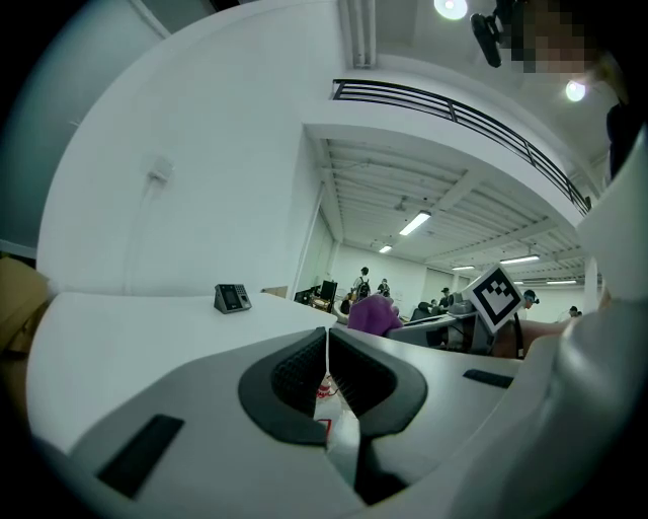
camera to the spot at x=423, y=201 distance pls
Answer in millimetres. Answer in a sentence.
From where the picture was taken, the spot at x=423, y=201 is about 2345 mm away.
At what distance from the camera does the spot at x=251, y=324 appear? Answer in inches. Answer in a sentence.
From the lens, the spot at x=251, y=324 is about 21.7 in away.
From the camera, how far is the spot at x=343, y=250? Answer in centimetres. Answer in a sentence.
The camera sees the spot at x=343, y=250 at a depth of 493.4 cm.
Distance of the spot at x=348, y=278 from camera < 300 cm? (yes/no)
no
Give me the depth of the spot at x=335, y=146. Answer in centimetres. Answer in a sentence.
From the lens, the spot at x=335, y=146 is about 180.4 cm away.
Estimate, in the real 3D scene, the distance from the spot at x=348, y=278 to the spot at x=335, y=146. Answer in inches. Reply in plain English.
Straight-line distance, the spot at x=348, y=278 to the spot at x=335, y=146: 149.9 in.
